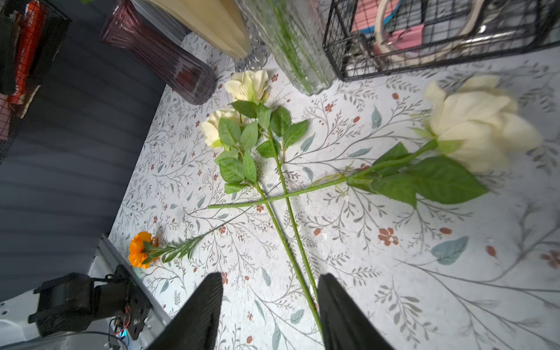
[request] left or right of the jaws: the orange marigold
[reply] Left.
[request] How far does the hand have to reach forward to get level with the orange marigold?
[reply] Approximately 224 millimetres.
